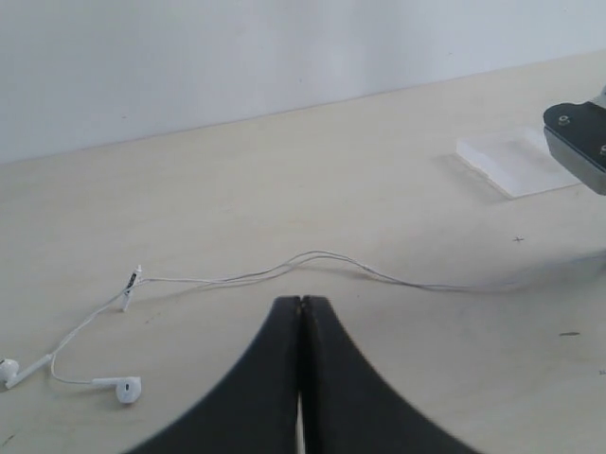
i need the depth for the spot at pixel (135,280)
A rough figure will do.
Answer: The camera is 40 centimetres from the spot at pixel (135,280).
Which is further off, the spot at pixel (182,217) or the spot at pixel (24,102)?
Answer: The more distant is the spot at pixel (24,102).
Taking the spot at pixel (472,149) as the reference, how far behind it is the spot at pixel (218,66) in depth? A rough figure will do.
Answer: The spot at pixel (218,66) sits 9 centimetres further back.
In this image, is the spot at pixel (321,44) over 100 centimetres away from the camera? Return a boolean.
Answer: False
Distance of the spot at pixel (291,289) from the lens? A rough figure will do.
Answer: I'd say 38 centimetres.
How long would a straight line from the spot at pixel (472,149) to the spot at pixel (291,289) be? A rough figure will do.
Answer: It's about 30 centimetres.
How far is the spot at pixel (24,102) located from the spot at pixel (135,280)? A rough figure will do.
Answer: Estimated: 34 centimetres.
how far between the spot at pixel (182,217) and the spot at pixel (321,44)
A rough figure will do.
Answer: My estimate is 34 centimetres.
